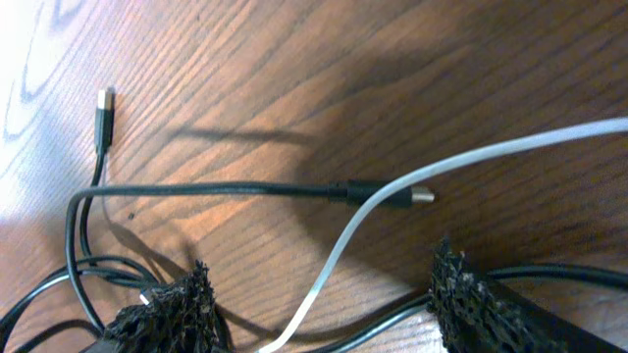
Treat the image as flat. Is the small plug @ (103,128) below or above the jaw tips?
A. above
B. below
A. above
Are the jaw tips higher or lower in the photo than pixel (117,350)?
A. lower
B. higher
B. higher
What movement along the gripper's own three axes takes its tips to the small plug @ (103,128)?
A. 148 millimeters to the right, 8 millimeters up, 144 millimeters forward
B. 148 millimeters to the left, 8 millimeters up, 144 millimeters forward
B. 148 millimeters to the left, 8 millimeters up, 144 millimeters forward
